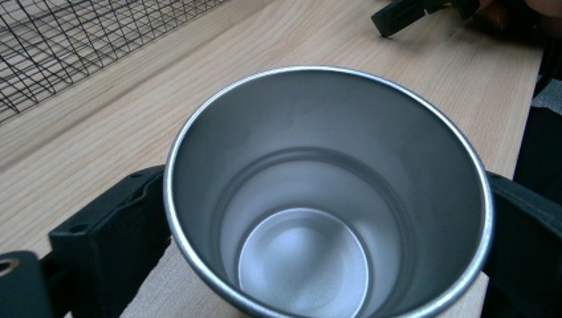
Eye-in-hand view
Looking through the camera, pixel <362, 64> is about 24.4 cm away.
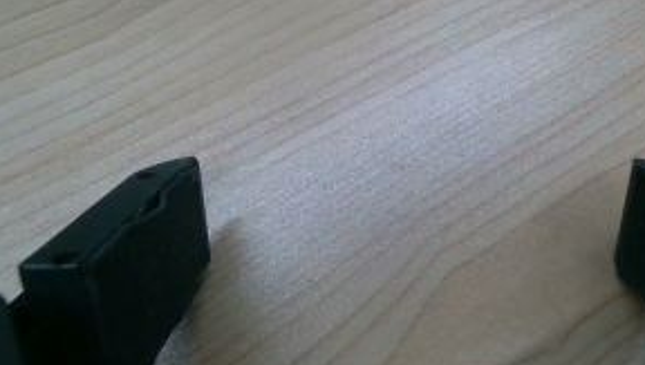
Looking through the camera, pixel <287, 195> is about 10.9 cm away.
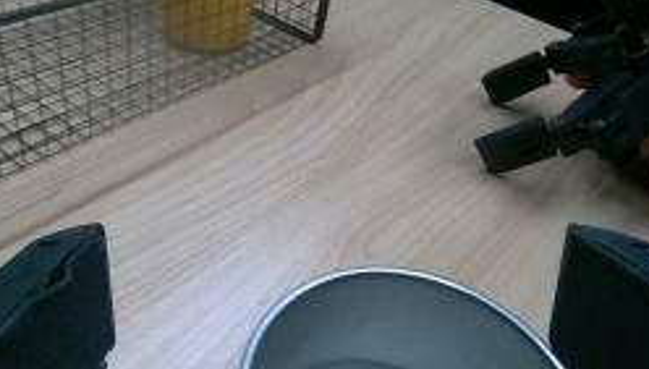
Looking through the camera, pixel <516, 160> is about 33.2 cm away.
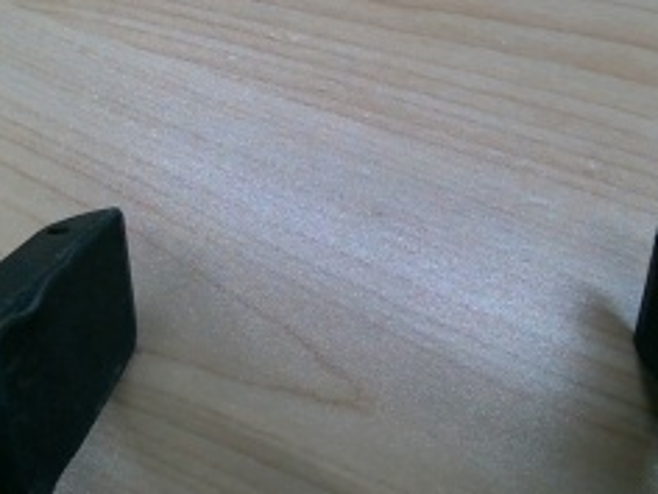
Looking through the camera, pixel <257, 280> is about 10.6 cm away.
